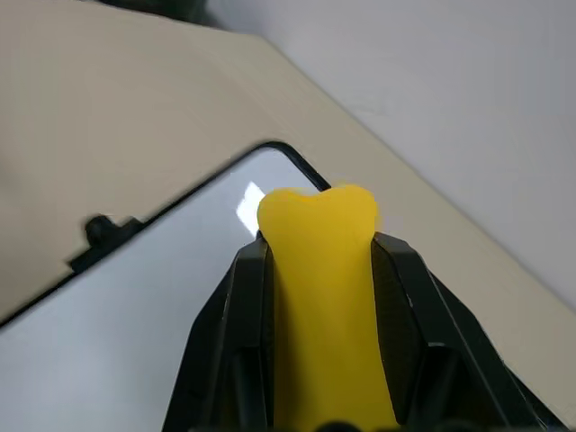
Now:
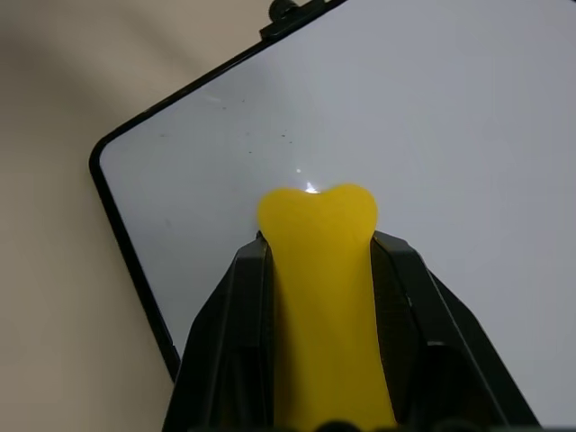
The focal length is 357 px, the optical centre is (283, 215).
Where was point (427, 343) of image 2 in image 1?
on the gripper
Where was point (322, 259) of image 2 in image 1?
moved
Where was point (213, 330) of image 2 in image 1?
on the gripper
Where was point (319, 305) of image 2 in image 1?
moved
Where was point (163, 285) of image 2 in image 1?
out of view
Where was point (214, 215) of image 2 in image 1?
out of view
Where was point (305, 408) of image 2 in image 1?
moved
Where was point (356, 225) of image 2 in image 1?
moved
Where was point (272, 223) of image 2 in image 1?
moved
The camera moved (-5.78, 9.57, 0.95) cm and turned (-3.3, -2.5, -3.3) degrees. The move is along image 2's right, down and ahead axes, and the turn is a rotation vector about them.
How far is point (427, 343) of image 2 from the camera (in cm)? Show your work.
Same point in image 1: it moves with the camera, so can't triangulate
Depth ≈ 6.2 cm
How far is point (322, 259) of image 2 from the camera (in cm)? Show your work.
Same point in image 1: it moved, so can't triangulate
Depth ≈ 9.3 cm
